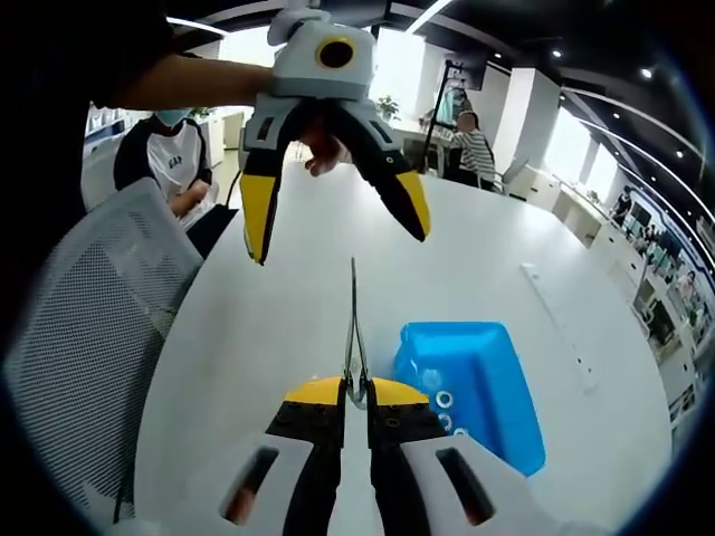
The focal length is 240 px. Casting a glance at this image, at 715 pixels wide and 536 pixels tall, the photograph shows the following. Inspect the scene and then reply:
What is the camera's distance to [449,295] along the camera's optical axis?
0.320 metres

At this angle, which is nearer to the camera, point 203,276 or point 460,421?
point 460,421

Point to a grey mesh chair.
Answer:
(77, 334)

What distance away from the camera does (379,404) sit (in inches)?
3.26

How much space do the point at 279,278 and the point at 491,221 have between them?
0.537m

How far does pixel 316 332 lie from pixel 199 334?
137mm

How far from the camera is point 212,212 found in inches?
29.47

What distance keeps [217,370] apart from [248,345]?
4.4 centimetres

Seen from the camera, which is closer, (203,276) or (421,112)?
(203,276)

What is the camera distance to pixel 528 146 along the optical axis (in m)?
2.875

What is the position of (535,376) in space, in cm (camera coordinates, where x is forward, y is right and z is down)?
(22.5, 23.3, 13.8)

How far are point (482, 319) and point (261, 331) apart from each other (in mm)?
281

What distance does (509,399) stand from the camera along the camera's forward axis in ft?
0.578

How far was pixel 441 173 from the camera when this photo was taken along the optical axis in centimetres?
209.6

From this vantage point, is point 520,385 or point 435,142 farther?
point 435,142

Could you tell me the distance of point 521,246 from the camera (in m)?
0.477

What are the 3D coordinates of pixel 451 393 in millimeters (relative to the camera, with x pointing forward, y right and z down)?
(207, 95, 125)

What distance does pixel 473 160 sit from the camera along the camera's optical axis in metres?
1.862
